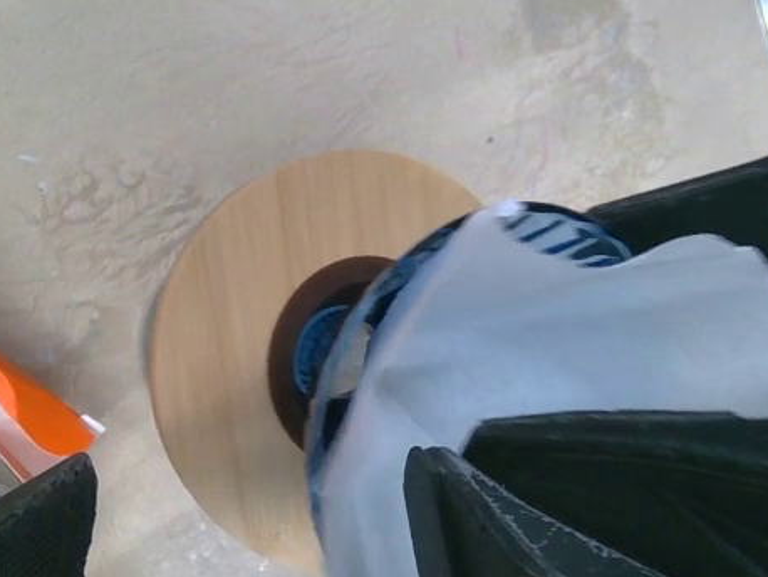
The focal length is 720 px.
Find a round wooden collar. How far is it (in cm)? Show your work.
Position in the image: (346, 205)
Edges: (205, 510), (363, 150)
Size in pixels = √((363 - 205)² + (510 - 150)²) = 393 px
Real size ≈ 10.6 cm
Distance from the camera = focal length · real size / size in pixels = 720 · 10.6 / 393 = 19.4 cm
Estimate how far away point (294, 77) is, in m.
0.34
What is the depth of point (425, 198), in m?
0.20
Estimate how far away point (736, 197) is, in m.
0.17
